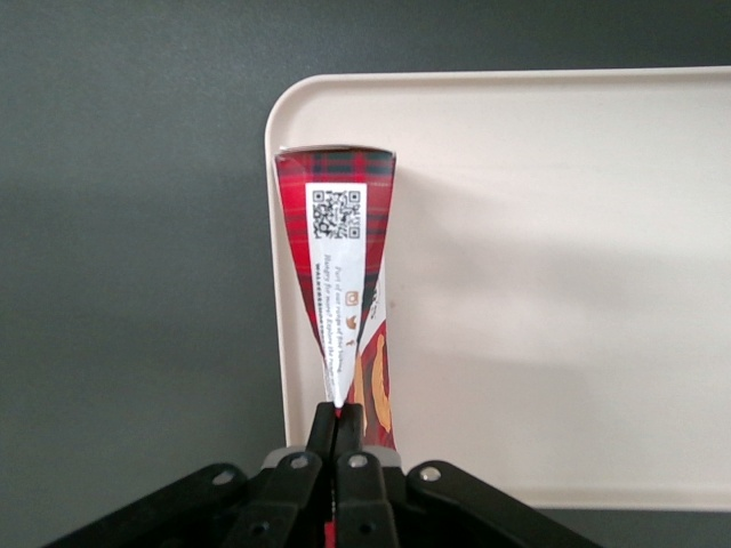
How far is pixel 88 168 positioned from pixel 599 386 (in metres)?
0.339

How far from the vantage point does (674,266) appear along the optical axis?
25.8cm

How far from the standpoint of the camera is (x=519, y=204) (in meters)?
0.253

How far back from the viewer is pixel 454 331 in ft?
0.898

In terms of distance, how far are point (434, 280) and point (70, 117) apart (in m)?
0.231

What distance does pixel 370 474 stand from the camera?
0.362 feet

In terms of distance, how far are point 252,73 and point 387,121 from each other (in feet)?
0.259

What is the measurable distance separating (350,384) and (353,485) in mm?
47

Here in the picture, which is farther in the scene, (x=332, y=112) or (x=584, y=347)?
(x=584, y=347)

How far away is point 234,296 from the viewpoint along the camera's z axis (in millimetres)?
276

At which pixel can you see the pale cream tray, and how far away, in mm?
(548, 285), 264 mm

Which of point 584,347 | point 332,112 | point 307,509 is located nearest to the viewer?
point 307,509

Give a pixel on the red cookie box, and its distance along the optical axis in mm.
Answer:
[338,264], 143 mm

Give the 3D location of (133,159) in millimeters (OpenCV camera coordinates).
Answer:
(-138, -71, 257)

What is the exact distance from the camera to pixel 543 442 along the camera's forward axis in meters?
0.290

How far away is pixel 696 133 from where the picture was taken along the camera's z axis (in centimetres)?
24.1

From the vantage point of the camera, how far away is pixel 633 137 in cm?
24.2

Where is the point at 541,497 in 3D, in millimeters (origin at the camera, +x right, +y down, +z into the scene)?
(118, 148, 300)

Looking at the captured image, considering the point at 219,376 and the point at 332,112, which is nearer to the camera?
the point at 332,112
